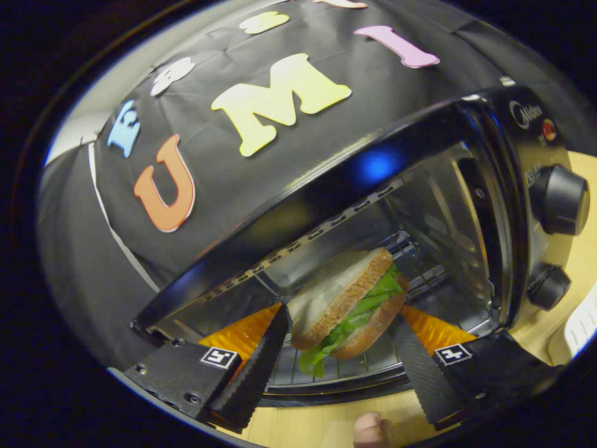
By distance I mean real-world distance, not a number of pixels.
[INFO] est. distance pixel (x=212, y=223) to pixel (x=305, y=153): 33.7 cm
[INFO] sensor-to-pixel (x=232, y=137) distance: 49.8 cm
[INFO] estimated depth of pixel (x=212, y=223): 54.6 cm
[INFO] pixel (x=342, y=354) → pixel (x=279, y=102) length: 60.7 cm
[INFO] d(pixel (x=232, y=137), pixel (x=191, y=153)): 13.9 cm
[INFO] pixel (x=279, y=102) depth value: 46.6 cm
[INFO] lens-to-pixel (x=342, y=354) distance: 9.0 cm
